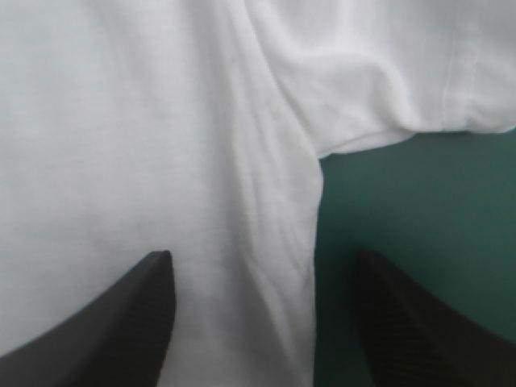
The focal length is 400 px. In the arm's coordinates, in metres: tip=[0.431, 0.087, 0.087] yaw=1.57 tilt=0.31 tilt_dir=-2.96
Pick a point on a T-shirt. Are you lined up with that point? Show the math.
T-shirt: pixel (171, 125)
Going straight down, the gripper lands at: (262, 275)
Gap right in the picture ≈ -0.029 m
Gap up in the picture ≈ 0.046 m
Picture right, in the arm's axes = (cos(yaw), sin(yaw)) = (cos(1.57), sin(1.57)) = (0.001, 1.000)
Picture up, in the arm's axes = (-sin(yaw), cos(yaw)) = (-1.000, 0.001)
Move = gap right × picture right + gap up × picture up = -0.029 × (0.001, 1.000) + 0.046 × (-1.000, 0.001) = (-0.046, -0.029) m
Target = tip + move = (0.431, 0.087) + (-0.046, -0.029) = (0.385, 0.058) m
Distance to move = √((-0.046)² + (-0.029)²) = 0.054 m
Lined up (within 0.02 m)? 0.054 ≥ 0.02, so no
